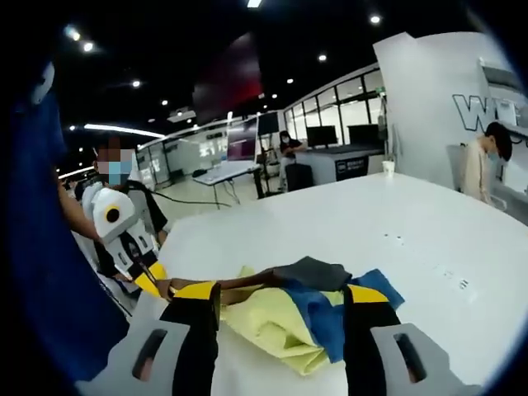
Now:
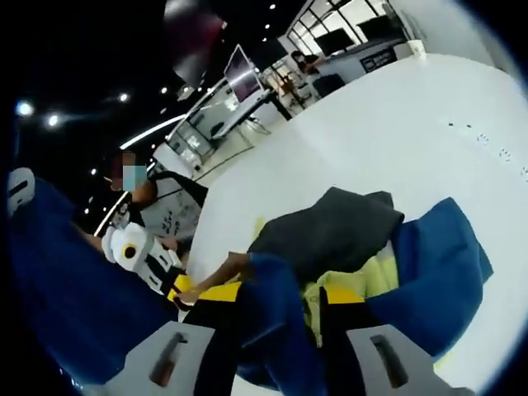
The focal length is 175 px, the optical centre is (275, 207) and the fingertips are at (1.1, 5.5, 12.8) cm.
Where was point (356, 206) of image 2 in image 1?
[324, 268]
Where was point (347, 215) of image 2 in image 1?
[318, 271]
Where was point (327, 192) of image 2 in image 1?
[303, 259]
